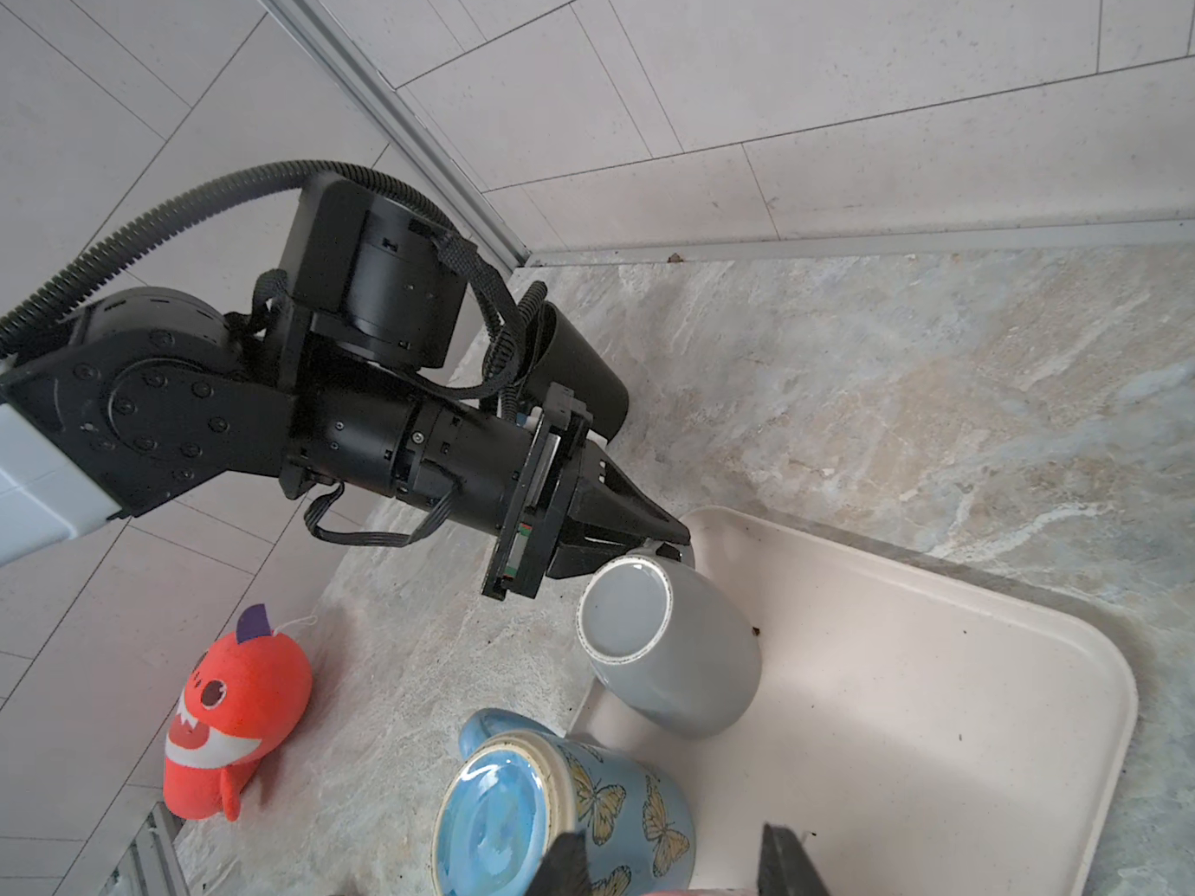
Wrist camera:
Question: Which side should I shove the orange shark plush from, right or left, so it slides out of the frame across the closer side edge?
A: left
B: right
Answer: B

Question: If the lens is focused on the mug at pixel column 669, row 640, should I tell the photographer to turn the focus farther or nearer to sharpen the orange shark plush?
A: farther
B: nearer
Answer: A

Question: Would pushing the orange shark plush to the right, as seen from the camera, move it toward the mug?
A: no
B: yes
Answer: B

Question: Towing the orange shark plush and the mug away from the lens together, is the orange shark plush the trailing one?
A: yes
B: no
Answer: B

